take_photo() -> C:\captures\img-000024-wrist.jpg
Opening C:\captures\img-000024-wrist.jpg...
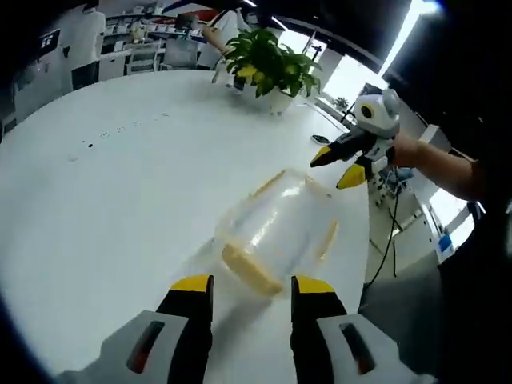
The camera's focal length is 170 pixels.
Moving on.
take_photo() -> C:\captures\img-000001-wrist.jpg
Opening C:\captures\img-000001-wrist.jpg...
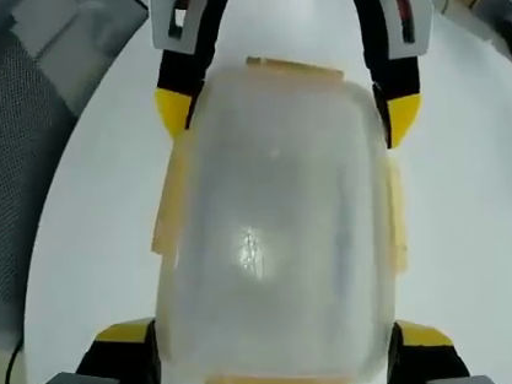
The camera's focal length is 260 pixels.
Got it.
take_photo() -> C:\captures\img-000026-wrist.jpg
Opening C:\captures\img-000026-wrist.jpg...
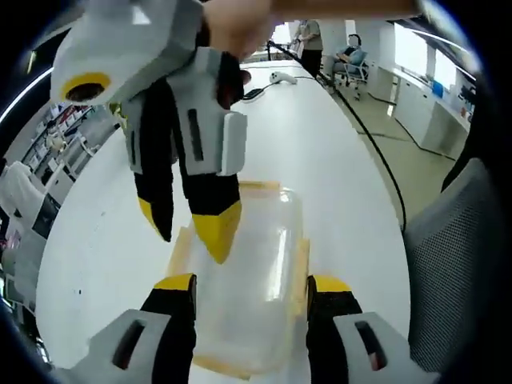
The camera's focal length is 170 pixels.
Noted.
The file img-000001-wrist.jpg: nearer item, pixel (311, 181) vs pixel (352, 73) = pixel (311, 181)
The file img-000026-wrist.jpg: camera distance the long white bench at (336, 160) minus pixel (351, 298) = 21.7 centimeters
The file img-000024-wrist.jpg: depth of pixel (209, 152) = 32.6 centimeters
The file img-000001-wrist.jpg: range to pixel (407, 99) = 11.3 centimeters
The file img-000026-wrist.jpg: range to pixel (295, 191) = 25.4 centimeters
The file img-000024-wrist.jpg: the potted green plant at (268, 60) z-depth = 42.9 centimeters
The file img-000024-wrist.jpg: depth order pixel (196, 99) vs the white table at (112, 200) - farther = pixel (196, 99)
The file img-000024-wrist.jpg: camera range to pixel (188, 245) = 19.5 centimeters
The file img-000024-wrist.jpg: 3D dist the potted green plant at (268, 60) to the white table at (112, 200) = 58.3 centimeters
